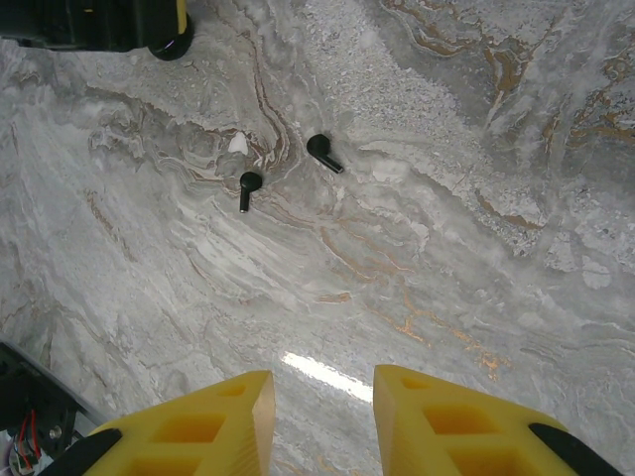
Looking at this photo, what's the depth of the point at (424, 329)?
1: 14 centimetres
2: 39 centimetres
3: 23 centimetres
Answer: 3
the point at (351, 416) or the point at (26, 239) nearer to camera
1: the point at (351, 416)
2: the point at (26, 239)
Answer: 1
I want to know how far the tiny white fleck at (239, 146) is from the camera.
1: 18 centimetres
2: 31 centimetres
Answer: 2
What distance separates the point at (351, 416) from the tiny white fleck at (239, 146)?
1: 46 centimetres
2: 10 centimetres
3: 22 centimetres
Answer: 3
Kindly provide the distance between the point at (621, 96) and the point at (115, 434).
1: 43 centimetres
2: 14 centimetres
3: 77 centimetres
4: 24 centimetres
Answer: 4
